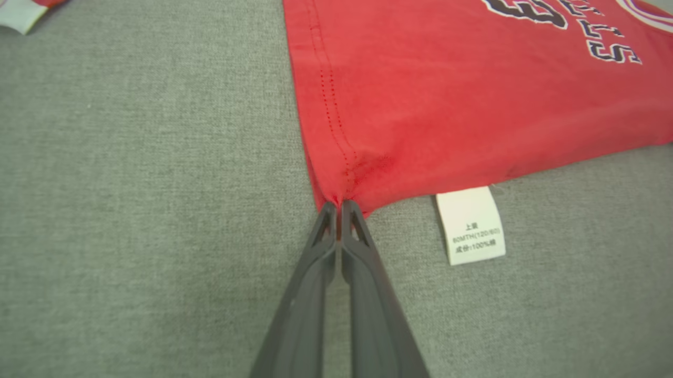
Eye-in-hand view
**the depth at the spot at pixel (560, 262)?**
11.5 centimeters from the camera.

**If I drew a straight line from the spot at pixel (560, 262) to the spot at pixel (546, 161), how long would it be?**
The distance is about 5.0 centimeters.

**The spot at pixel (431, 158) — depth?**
That's 11.7 centimeters.

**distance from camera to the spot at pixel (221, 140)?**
Estimated at 10.5 centimeters.

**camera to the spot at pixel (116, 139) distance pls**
About 9.9 centimeters from the camera.

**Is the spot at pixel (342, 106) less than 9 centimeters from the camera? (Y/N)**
N

